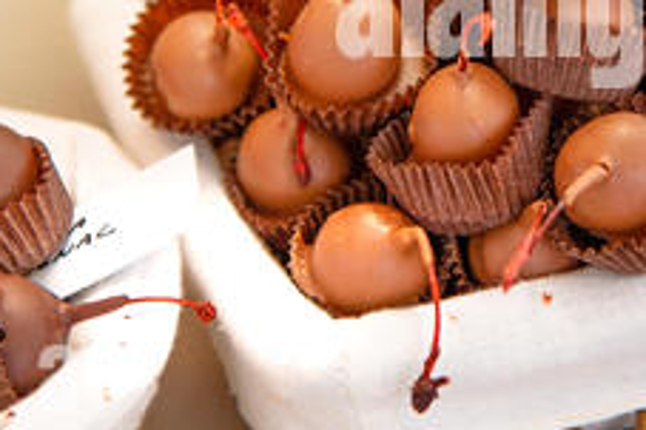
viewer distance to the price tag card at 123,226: 15.6 in
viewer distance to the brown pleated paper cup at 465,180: 15.2 in
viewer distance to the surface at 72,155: 16.7 in
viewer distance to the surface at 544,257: 15.4 in
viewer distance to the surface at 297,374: 14.7 in
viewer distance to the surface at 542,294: 15.1 in
